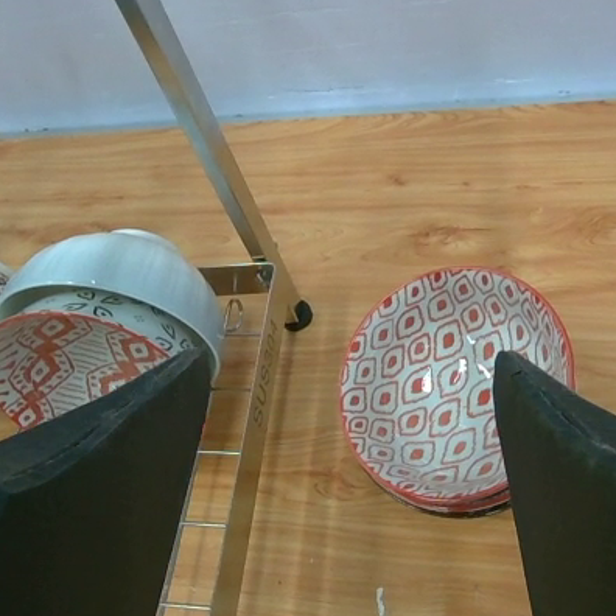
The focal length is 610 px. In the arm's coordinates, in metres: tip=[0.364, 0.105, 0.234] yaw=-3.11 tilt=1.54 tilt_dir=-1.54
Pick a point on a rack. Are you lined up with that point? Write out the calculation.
Rack: pixel (260, 282)
Spot straight below the gripper: (431, 581)
Error right in the image ≈ -0.091 m
Error up in the image ≈ 0.162 m
Image right, in the arm's axes = (cos(yaw), sin(yaw)) = (cos(-3.11), sin(-3.11)) = (-1.000, -0.032)
Image up, in the arm's axes = (-sin(yaw), cos(yaw)) = (0.032, -1.000)
Move = error right * image right + error up * image up = -0.091 * (-1.000, -0.032) + 0.162 * (0.032, -1.000) = (0.096, -0.159) m
New position = tip + move = (0.364, 0.105) + (0.096, -0.159) = (0.460, -0.054) m
Distance to move = sqrt(0.096^2 + (-0.159)^2) = 0.186 m
Lined up (within 0.02 m)? 0.186 >= 0.02, so no
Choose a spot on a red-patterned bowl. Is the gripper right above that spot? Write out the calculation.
Red-patterned bowl: pixel (416, 388)
Spot straight below the gripper: (431, 581)
Error right in the image ≈ 0.001 m
Error up in the image ≈ 0.090 m
Image right, in the arm's axes = (cos(yaw), sin(yaw)) = (cos(-3.11), sin(-3.11)) = (-1.000, -0.032)
Image up, in the arm's axes = (-sin(yaw), cos(yaw)) = (0.032, -1.000)
Move = error right * image right + error up * image up = 0.001 * (-1.000, -0.032) + 0.090 * (0.032, -1.000) = (0.002, -0.090) m
New position = tip + move = (0.364, 0.105) + (0.002, -0.090) = (0.366, 0.015) m
Distance to move = sqrt(0.002^2 + (-0.090)^2) = 0.090 m
Lined up (within 0.02 m)? 0.090 >= 0.02, so no
